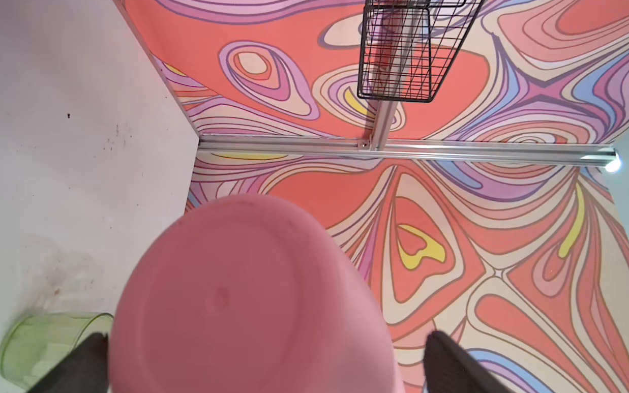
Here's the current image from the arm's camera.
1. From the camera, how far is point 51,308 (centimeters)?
39.0 cm
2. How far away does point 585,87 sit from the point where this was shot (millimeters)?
696 mm
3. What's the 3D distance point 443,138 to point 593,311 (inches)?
15.9 in
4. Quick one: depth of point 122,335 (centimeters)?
8.0 cm
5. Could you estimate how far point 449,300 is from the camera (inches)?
29.6 in
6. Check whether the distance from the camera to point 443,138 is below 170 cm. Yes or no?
Yes
